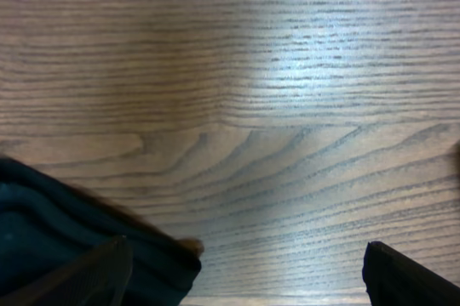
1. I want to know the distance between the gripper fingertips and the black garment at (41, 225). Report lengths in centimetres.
14.9
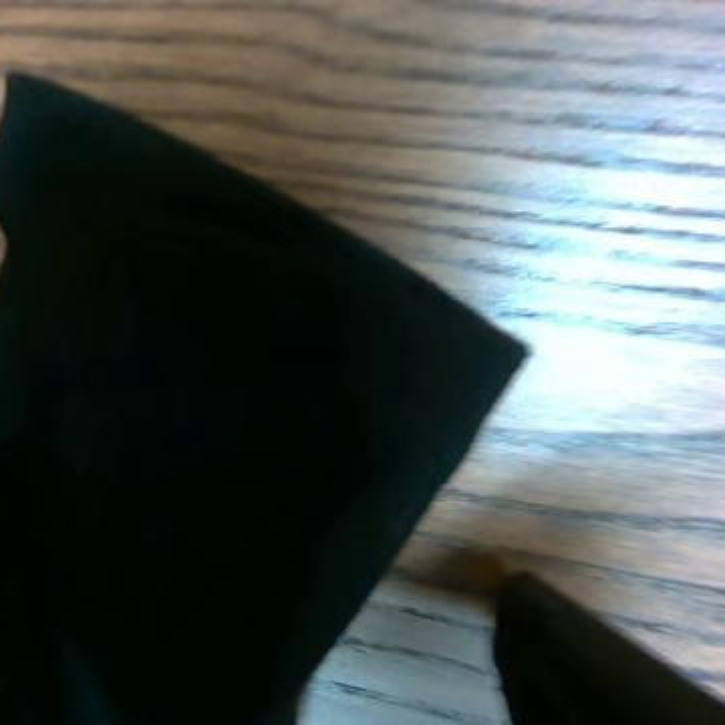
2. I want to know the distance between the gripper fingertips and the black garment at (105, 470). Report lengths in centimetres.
3.0
